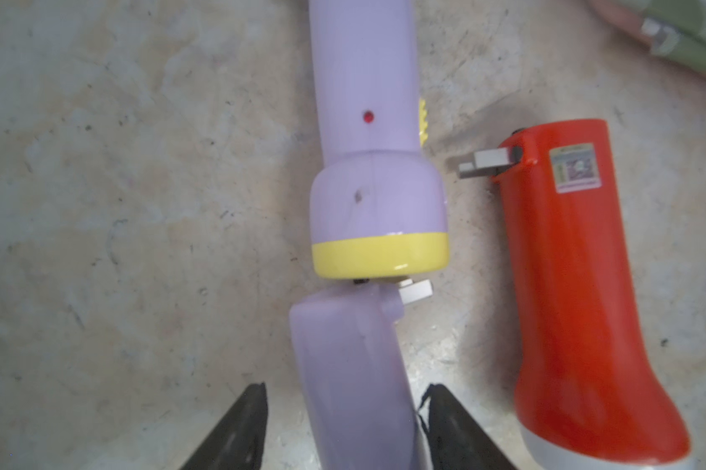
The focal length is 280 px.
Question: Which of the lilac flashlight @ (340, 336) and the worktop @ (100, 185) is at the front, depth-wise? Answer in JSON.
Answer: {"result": "lilac flashlight"}

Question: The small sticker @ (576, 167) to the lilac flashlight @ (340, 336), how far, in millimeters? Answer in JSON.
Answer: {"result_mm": 95}

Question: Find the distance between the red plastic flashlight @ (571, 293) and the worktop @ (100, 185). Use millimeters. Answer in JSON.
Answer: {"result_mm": 172}

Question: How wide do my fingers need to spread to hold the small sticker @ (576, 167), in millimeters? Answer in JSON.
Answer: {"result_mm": 15}

